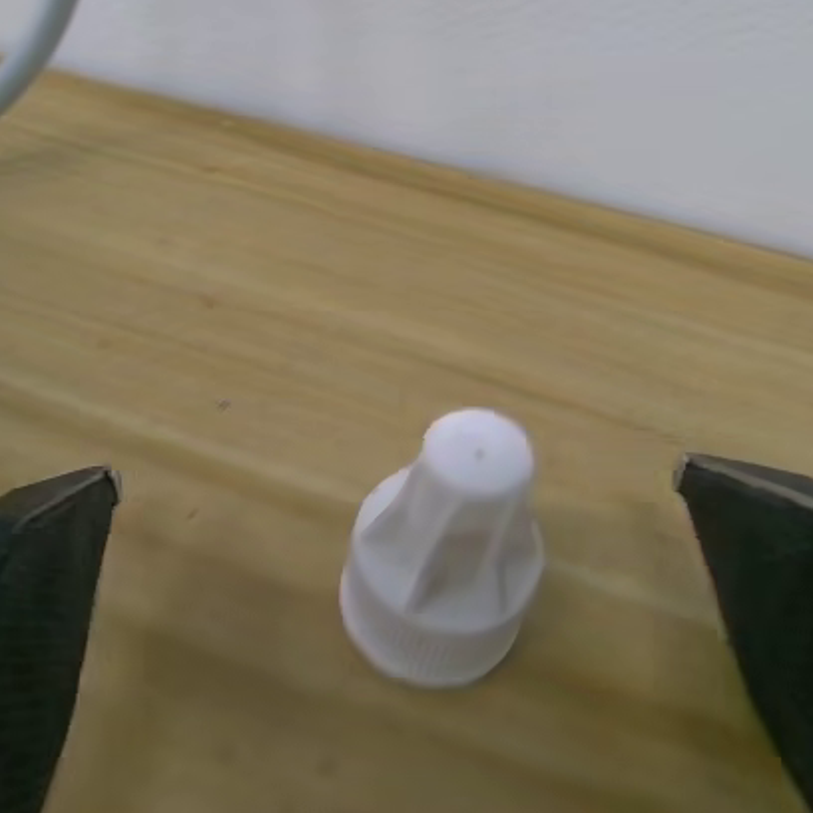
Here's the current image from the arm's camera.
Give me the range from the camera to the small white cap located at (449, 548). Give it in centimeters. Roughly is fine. 9 centimeters
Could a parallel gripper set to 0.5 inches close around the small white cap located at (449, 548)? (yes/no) no
